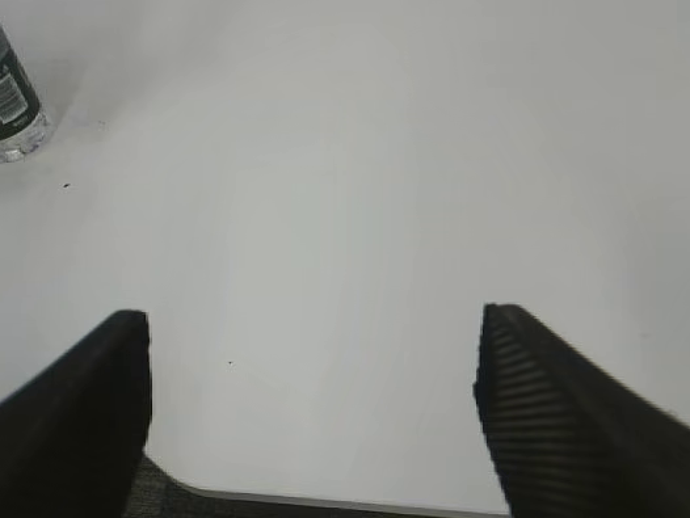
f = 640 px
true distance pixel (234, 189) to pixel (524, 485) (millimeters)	357
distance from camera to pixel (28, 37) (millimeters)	517
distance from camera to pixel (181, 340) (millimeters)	376
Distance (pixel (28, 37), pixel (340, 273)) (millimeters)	342
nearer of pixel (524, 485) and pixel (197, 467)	pixel (524, 485)
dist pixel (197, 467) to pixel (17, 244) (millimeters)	191
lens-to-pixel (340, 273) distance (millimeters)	401
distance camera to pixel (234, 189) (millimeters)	436
